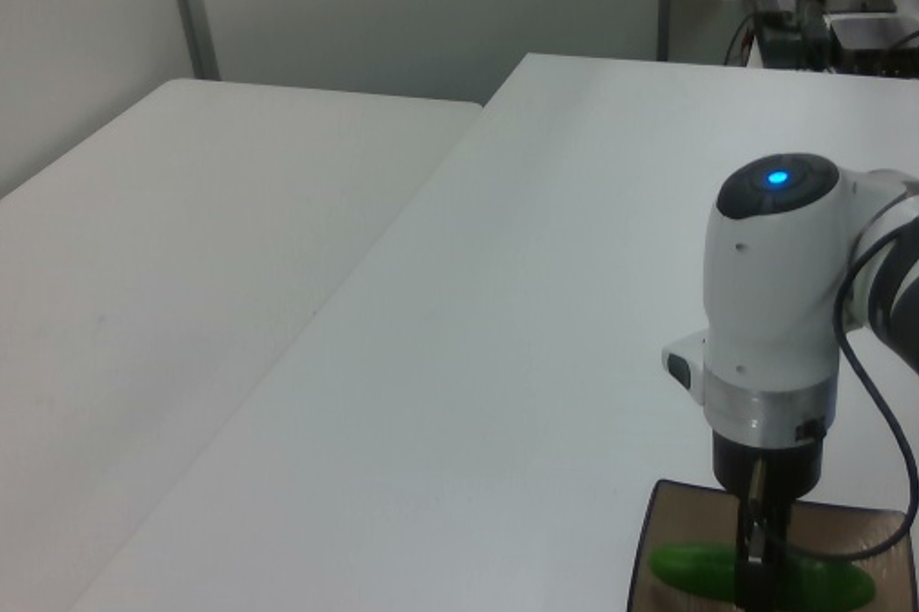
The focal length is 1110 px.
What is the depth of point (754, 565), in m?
0.761
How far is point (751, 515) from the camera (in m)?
0.773
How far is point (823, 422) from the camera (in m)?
0.728
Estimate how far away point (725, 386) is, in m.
0.719
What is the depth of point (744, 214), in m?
0.654
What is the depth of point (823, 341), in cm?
69.3
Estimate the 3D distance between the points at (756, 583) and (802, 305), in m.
0.224
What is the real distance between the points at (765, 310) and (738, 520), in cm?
20.0
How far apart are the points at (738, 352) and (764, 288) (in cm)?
5.5
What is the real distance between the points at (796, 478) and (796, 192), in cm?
21.1
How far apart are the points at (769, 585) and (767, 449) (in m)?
0.098
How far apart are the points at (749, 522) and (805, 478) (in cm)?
5.0
